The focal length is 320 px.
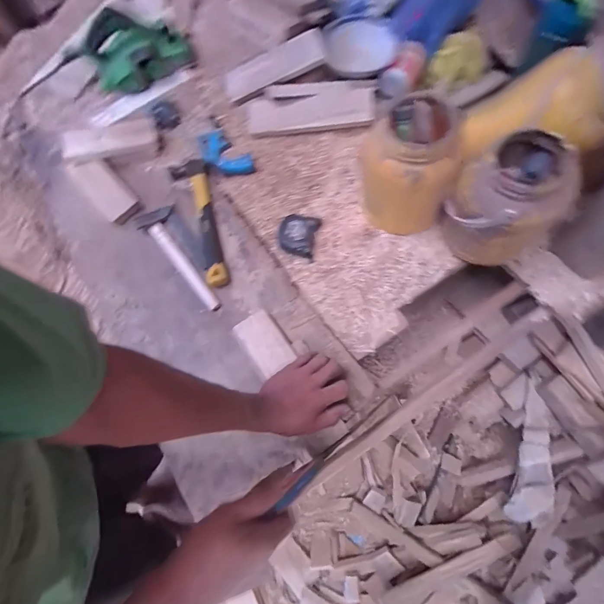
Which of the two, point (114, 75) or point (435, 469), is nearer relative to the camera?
point (114, 75)

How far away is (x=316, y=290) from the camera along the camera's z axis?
65.0 cm

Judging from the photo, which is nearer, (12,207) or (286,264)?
(286,264)

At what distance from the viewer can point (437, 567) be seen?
87.7 centimetres

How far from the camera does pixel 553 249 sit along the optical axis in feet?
1.904

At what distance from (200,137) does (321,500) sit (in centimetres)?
107.1

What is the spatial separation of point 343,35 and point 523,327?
76.1 centimetres

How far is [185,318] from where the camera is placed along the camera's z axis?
2.102 ft

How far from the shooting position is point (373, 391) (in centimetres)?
55.7

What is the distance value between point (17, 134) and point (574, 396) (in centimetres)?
152.0

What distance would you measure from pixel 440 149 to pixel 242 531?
568 millimetres

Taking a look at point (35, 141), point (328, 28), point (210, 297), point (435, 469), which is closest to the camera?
point (210, 297)

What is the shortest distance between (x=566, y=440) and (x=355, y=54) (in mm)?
1120

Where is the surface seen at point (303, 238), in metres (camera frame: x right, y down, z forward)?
(0.003, -0.128, 0.653)

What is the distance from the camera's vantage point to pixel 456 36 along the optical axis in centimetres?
69.0

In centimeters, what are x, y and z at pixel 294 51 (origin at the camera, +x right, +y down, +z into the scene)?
(-1.6, -56.7, 73.0)

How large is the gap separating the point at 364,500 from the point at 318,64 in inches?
45.05

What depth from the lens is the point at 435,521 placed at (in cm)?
99.9

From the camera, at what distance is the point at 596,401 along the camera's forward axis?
70.3 centimetres

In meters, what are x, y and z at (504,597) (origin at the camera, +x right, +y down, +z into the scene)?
(0.550, 0.805, 0.877)

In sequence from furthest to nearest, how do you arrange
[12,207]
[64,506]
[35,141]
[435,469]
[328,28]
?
[12,207] > [435,469] > [35,141] > [328,28] > [64,506]

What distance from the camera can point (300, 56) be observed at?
0.745m

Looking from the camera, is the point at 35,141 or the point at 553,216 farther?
the point at 35,141
